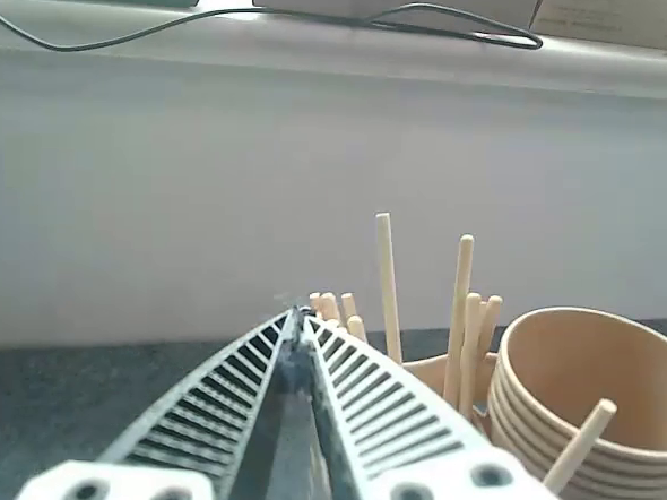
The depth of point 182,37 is 292mm.
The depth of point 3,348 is 420mm.
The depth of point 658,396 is 205mm.
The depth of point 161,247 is 405mm.
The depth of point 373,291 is 466mm.
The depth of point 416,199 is 426mm.
